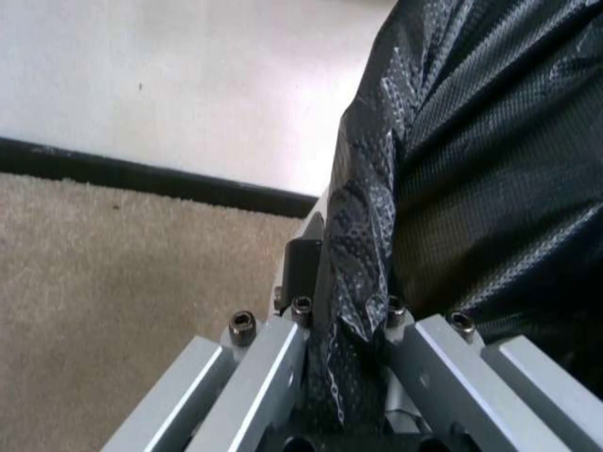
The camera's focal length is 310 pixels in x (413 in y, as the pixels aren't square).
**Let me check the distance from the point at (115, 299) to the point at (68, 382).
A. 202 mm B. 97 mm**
B.

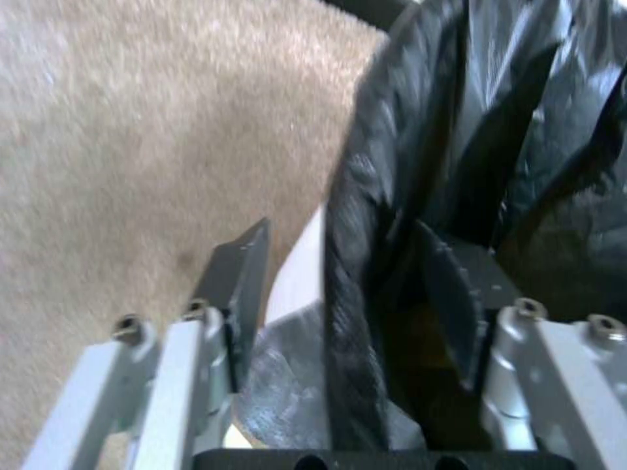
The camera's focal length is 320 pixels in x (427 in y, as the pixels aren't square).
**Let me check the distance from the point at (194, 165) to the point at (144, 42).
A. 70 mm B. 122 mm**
B.

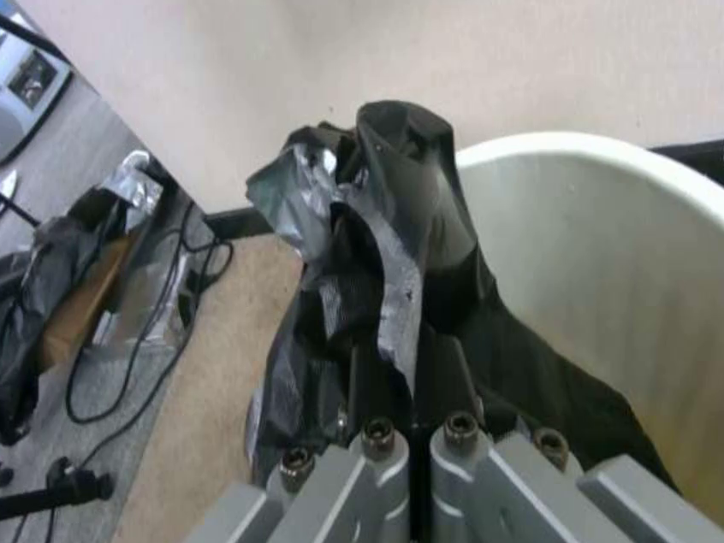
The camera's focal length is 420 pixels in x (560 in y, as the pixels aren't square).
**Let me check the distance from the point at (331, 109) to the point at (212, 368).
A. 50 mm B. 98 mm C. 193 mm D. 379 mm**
D.

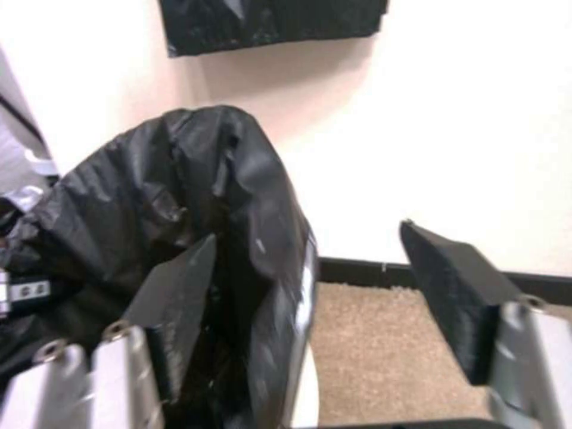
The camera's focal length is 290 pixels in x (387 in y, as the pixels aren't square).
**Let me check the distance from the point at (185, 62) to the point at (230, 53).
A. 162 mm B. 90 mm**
B.

